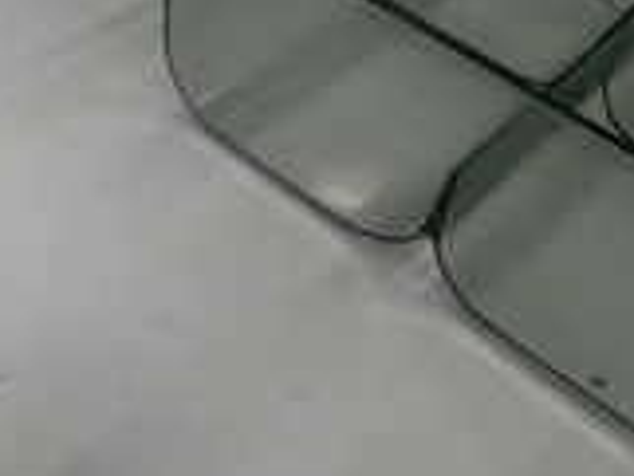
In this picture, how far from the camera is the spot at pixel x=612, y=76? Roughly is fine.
0.19 meters

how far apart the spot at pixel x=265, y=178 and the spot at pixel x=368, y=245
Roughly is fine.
0.02 meters

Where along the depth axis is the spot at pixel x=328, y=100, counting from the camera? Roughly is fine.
0.14 meters

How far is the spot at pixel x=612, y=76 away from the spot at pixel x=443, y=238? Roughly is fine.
0.08 meters

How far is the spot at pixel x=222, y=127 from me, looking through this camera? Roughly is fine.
0.16 meters

